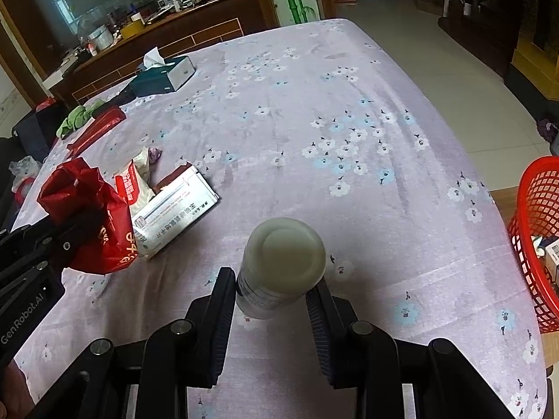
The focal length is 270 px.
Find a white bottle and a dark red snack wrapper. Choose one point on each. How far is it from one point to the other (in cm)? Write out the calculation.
White bottle: at (284, 254), depth ≈ 9.1 cm
Dark red snack wrapper: at (74, 186), depth ≈ 13.9 cm
Difference in the image plane ≈ 13.0 cm
Depth difference = 13.9 - 9.1 = 4.8 cm
Straight-line distance = √(difference in the image plane² + depth difference²) = √(13.0² + 4.8²) = 13.9 cm
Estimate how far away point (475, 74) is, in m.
1.472
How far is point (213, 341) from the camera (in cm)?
7.3
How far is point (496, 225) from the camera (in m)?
0.194
